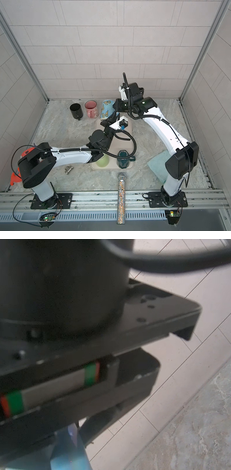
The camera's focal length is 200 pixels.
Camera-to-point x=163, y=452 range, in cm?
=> 49.0 centimetres.
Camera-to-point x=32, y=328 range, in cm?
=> 5.0 centimetres.
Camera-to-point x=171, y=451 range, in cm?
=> 47.9 centimetres.
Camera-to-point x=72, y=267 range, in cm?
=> 4.7 centimetres.
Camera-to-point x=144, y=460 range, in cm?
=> 50.6 centimetres.
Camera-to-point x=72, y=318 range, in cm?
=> 5.3 centimetres.
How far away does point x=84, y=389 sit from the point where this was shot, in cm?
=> 5.9 centimetres.
